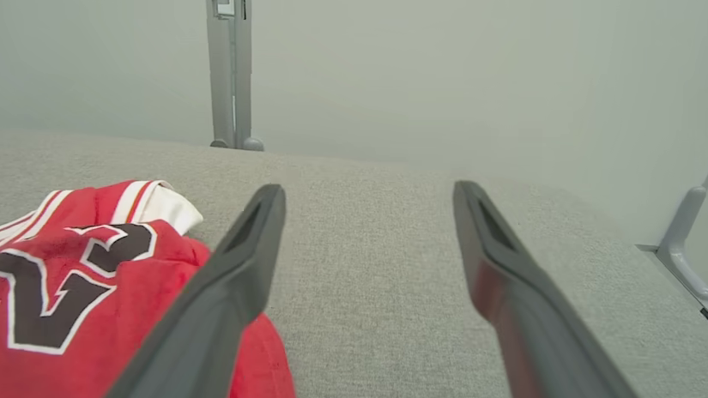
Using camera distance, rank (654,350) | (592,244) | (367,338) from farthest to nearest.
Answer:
(592,244)
(654,350)
(367,338)

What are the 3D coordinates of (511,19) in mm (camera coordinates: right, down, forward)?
(279, -317, 723)

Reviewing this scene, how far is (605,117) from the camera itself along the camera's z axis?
2.671 ft

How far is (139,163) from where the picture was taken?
1.450 feet

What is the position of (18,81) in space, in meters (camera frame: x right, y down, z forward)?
(-0.635, -0.220, 0.768)

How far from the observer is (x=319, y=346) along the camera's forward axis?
27.2 centimetres

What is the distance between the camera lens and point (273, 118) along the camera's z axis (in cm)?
82.4

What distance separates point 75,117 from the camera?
804 mm

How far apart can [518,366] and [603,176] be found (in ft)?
3.118

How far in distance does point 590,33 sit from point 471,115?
25.2 centimetres

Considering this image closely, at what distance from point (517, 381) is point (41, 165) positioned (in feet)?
1.593

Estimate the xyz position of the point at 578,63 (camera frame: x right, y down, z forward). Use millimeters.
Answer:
(416, -250, 762)

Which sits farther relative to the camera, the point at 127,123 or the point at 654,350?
the point at 127,123

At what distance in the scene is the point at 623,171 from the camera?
2.872 ft

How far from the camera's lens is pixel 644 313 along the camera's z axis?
34.3 centimetres

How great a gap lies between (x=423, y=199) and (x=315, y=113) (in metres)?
0.432

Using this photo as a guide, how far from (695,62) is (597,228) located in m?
0.558

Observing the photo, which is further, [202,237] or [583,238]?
[583,238]

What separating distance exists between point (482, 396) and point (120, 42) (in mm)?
792

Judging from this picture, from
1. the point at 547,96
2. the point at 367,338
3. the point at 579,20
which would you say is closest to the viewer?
the point at 367,338

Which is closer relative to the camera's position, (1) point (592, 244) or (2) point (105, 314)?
(2) point (105, 314)

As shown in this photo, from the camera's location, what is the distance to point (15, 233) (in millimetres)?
306

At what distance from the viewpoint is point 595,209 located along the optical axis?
50.0 centimetres
